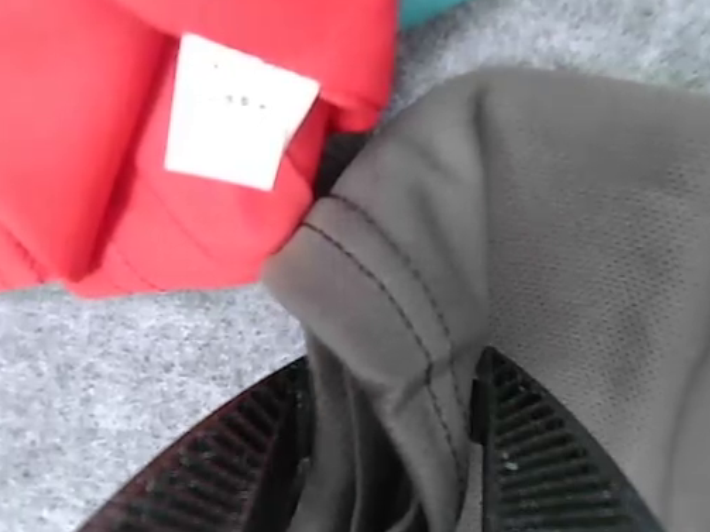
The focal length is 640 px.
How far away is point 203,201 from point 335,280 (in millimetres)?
26

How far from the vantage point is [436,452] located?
0.395 ft

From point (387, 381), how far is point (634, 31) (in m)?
0.077

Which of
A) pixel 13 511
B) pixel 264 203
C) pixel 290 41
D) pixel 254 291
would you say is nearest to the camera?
pixel 290 41

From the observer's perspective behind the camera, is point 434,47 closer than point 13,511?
Yes

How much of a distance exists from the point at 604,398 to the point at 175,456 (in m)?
0.085

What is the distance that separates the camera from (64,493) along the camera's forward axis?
0.158 meters

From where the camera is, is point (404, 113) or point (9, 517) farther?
point (9, 517)

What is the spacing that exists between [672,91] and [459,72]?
37 millimetres

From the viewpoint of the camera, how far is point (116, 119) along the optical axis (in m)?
0.100

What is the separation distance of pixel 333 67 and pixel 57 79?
0.140 ft

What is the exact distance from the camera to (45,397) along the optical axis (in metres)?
0.147

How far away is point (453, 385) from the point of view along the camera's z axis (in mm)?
122

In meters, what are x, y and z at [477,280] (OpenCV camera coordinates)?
(0.023, 0.003, 0.122)

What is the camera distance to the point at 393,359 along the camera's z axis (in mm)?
113

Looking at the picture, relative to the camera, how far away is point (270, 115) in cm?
8.4

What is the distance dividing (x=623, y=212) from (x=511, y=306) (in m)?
0.027

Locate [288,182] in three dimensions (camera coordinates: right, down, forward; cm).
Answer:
(-1.1, -1.3, 10.3)

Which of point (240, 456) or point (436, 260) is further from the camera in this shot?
point (436, 260)

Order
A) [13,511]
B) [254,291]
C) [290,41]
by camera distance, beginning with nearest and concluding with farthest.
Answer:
[290,41] → [254,291] → [13,511]

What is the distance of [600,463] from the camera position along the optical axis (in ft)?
0.307

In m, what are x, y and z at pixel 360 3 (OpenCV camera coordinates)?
(0.001, -0.033, 0.081)

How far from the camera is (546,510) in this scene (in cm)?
8.6
